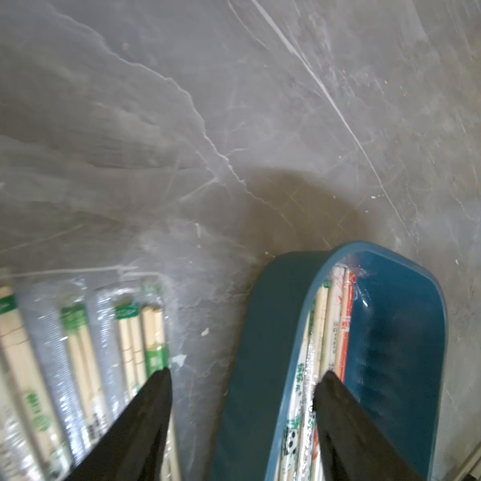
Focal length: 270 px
If you want to line up with the blurred paired disposable chopsticks near [19, 354], is it a left or a right move?

left

At what distance from the camera does the blurred paired disposable chopsticks near [19, 354] appear? [m] Leave out the unit.

0.120

